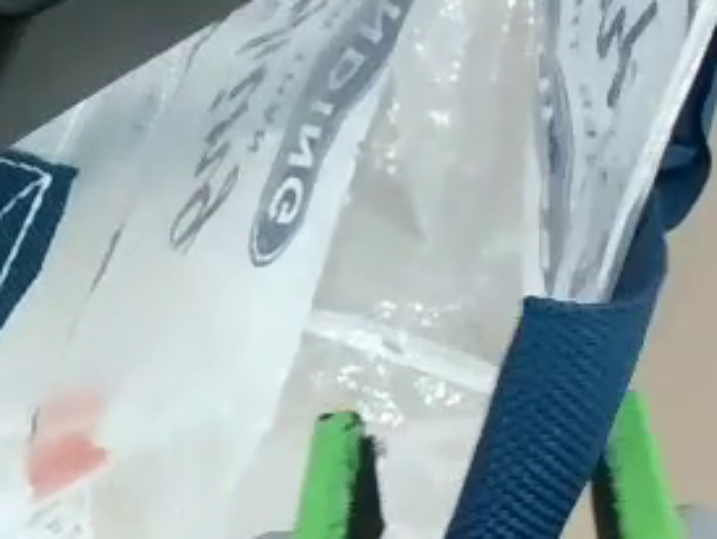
<question>At what distance from the camera does the point at column 707, row 406 appear? I need it in cm.</question>
<answer>36.0</answer>
<question>In this picture, how far from the camera is the point at column 652, row 370? I need it in cm.</question>
<answer>36.4</answer>
<question>The point at column 705, row 336 is how far from the camera? I need it in cm.</question>
<answer>35.7</answer>
<question>Distance of the point at column 53, row 22 from the lens? I need it in cm.</question>
<answer>9.1</answer>
